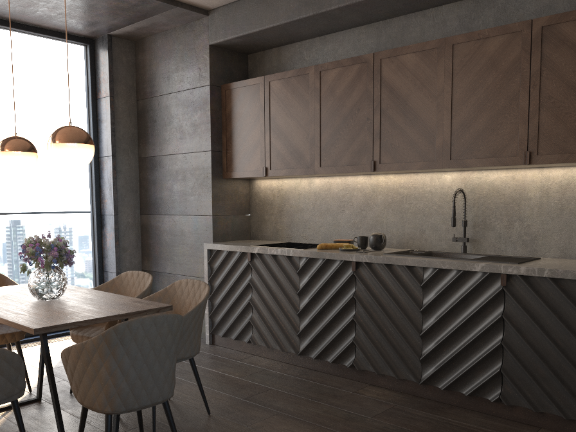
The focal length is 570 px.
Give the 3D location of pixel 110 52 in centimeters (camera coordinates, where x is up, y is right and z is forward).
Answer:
(164, -178, 584)

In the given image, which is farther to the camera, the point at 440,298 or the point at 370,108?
the point at 370,108

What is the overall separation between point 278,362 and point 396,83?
2379 millimetres

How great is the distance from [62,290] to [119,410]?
3.56 ft

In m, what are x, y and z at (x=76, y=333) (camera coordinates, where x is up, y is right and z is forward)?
(-0.80, -1.43, 3.79)

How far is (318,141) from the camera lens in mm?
4623

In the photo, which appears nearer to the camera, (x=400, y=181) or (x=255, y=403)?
(x=255, y=403)

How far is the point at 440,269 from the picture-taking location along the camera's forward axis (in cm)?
366

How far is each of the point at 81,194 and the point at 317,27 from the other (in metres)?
2.95

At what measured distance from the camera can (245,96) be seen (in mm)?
5183

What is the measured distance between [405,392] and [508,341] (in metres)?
0.85

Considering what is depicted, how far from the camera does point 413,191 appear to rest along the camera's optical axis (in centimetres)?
445

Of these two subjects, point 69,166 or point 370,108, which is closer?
point 69,166

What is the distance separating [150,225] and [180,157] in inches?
34.7

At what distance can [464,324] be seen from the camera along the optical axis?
3.56 metres

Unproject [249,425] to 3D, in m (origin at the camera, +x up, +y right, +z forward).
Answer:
(-1.26, -0.23, 3.33)

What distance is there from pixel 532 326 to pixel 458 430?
75cm

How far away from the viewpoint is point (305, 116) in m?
4.72

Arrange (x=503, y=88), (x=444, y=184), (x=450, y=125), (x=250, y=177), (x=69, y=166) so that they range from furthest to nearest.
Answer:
1. (x=250, y=177)
2. (x=444, y=184)
3. (x=450, y=125)
4. (x=503, y=88)
5. (x=69, y=166)

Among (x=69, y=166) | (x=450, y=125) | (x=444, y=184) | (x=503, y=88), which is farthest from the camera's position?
(x=444, y=184)

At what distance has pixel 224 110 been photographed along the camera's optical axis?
5.37 meters

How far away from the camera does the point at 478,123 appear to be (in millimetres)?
3726

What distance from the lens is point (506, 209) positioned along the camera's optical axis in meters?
3.95
